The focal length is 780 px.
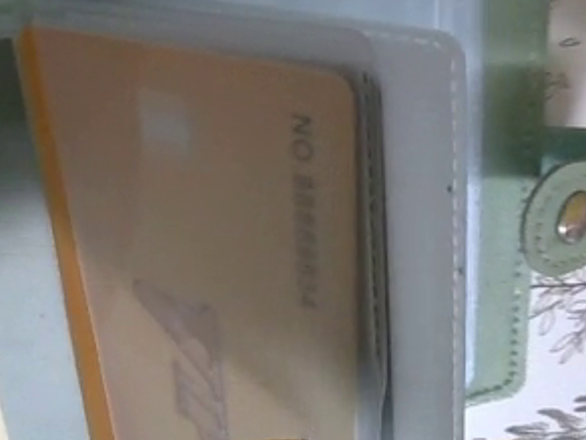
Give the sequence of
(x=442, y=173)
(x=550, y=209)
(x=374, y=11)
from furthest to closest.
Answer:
1. (x=550, y=209)
2. (x=374, y=11)
3. (x=442, y=173)

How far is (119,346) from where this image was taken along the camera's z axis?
127 millimetres

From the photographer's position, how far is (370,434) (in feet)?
0.307

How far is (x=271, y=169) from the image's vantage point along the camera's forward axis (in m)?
0.087

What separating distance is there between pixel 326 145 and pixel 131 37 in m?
0.034

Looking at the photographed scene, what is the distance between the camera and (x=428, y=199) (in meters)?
0.077

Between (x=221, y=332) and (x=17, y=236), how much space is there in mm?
39

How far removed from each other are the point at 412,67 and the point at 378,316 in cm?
2.7

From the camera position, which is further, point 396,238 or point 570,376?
point 570,376

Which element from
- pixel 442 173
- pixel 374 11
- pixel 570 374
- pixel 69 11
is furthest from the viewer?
pixel 570 374

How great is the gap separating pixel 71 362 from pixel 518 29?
9.9 cm

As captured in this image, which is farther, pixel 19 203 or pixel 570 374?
pixel 570 374

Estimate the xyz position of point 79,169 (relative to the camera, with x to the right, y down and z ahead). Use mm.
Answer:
(-31, -7, 117)

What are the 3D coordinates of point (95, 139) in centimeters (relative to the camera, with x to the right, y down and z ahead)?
(-2.7, -1.1, 11.1)

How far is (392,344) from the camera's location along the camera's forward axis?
3.37 inches

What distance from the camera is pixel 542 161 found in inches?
6.13

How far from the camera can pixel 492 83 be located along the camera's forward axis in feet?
0.470

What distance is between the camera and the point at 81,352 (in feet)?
0.440

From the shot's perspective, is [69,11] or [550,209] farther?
[550,209]

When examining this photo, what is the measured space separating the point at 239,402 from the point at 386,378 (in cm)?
2.8

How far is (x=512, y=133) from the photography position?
15.0 centimetres

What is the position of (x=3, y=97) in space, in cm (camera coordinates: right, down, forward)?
(-4.1, -1.8, 11.6)

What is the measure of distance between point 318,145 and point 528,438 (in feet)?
0.485
